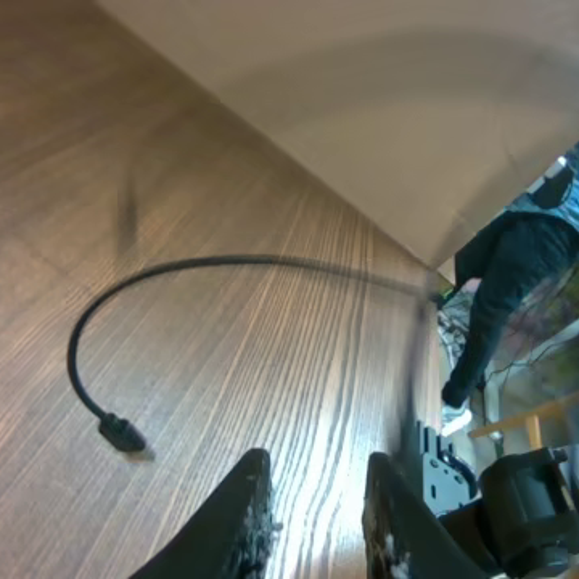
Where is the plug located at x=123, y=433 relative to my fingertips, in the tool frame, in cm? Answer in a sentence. Move the gripper 15.0 centimeters left, 19.4 centimeters down and 23.0 centimeters forward.
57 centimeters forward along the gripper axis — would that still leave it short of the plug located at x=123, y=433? no
